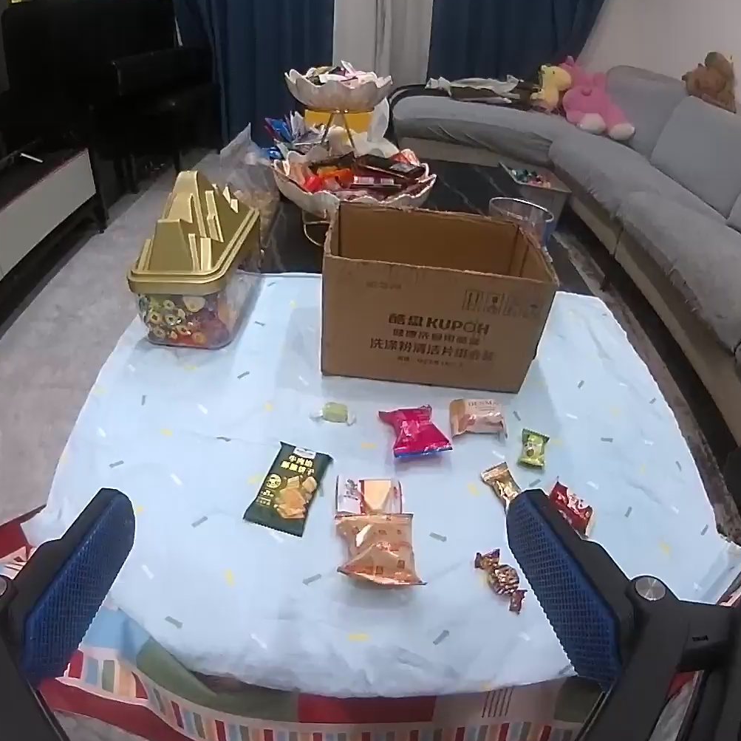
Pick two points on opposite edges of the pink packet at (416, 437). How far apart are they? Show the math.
True size ≈ 4.9 cm
Edges: (411, 407), (420, 456)
Apparent size = √((420 − 411)² + (456 − 407)²) = 50 px
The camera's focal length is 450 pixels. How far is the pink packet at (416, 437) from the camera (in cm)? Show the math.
Distance from the camera = focal length × true size / apparent size = 450 × 4.9 / 50 = 44.1 cm
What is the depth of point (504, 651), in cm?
28.1
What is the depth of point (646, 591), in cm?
5.8
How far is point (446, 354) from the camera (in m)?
0.47
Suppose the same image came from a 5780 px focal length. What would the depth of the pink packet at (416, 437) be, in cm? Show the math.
Distance from the camera = focal length × true size / apparent size = 5780 × 4.9 / 50 = 566.4 cm
